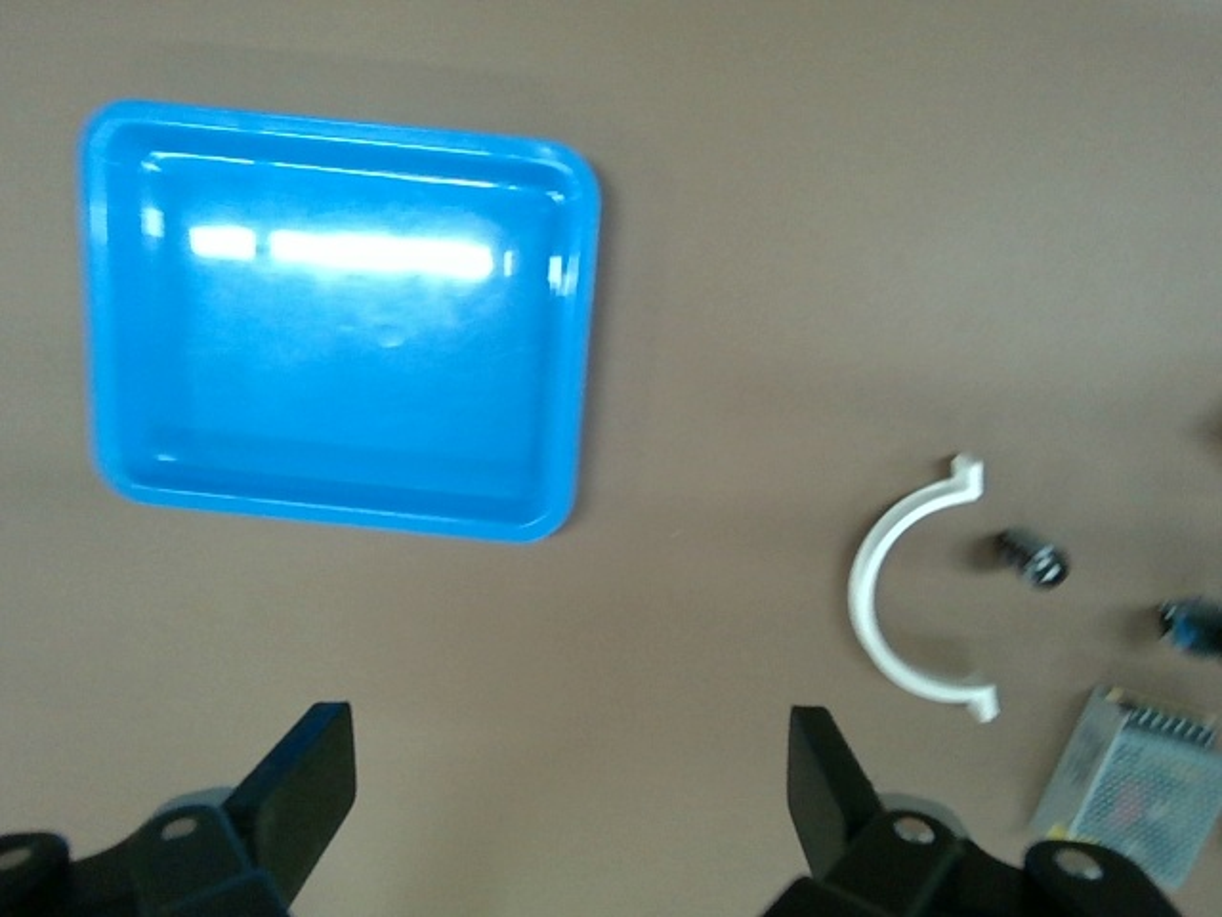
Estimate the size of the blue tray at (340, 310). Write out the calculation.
True size ≈ 32.9 cm
Edges: (87, 298), (585, 346)
Apparent size = √((585 − 87)² + (346 − 298)²) = 500 px
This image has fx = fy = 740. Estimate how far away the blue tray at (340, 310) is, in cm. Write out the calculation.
Distance from the camera = focal length × true size / apparent size = 740 × 32.9 / 500 = 48.7 cm
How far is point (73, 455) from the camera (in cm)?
53.5
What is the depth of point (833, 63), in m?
0.475
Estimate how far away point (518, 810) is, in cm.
59.1
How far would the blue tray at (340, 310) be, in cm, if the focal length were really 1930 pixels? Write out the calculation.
Distance from the camera = focal length × true size / apparent size = 1930 × 32.9 / 500 = 127.0 cm
